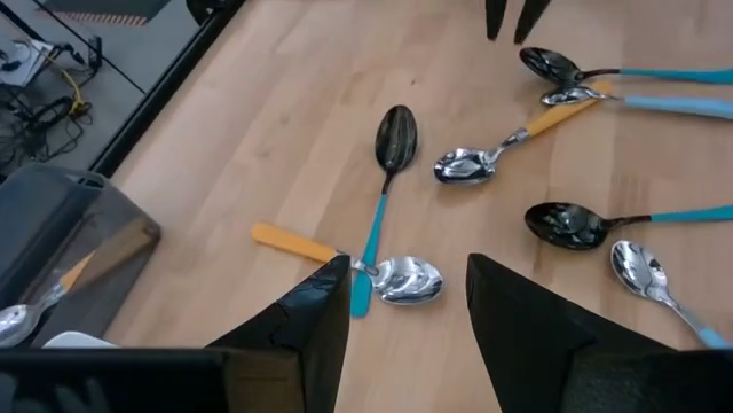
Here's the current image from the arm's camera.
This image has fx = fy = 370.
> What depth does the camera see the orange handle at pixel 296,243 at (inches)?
About 13.1in
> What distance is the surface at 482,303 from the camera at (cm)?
About 9.1cm
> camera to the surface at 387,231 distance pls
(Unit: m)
About 0.328m
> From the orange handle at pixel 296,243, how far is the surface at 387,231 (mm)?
About 83mm
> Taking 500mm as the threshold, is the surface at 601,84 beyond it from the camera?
No
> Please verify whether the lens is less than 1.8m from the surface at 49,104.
No
